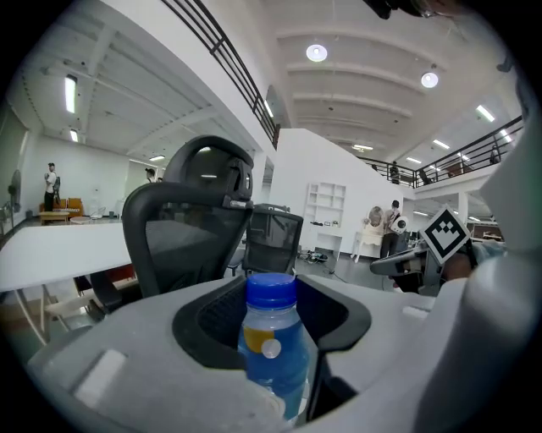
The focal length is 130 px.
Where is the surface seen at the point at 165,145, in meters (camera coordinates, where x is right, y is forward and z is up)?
(-3.323, 3.090, 2.158)

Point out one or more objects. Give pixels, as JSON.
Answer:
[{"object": "small plastic bottle", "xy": [272, 342]}]

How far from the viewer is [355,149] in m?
5.998

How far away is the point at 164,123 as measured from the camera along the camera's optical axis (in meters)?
2.048

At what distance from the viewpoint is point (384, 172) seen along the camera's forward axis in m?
4.423

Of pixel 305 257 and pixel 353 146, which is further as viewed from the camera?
pixel 353 146

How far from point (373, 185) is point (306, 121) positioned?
5204mm

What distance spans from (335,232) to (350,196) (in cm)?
113.9

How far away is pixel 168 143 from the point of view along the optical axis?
9.800 ft

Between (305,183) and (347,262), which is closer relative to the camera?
(347,262)

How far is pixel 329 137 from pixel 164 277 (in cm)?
819.8

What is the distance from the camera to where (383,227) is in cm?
283.4

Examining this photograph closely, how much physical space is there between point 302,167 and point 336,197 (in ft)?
4.205

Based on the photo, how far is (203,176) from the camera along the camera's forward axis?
30.7 centimetres

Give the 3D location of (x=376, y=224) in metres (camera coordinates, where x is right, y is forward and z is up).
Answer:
(2.898, 2.909, -0.297)

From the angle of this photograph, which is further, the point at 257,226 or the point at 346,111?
the point at 346,111

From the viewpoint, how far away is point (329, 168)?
10.898ft

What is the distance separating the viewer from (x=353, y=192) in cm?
312.6
